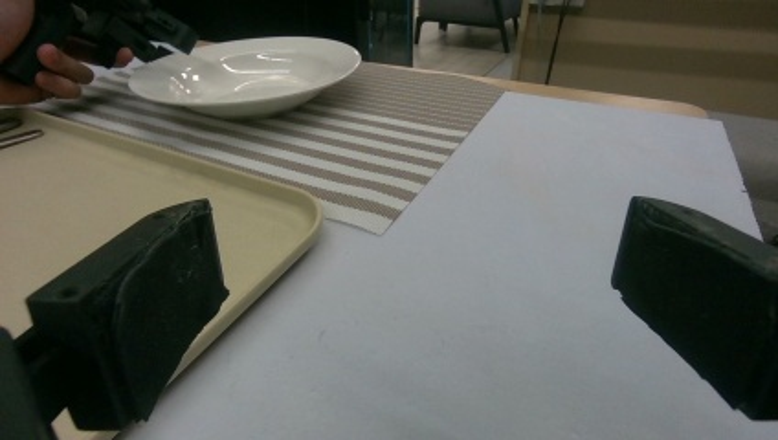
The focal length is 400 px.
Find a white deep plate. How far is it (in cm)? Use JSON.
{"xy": [244, 77], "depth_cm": 43.6}
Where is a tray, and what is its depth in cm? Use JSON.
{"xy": [87, 178], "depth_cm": 27.9}
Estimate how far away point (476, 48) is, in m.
3.193
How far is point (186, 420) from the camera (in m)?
0.145
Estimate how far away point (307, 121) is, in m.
0.358
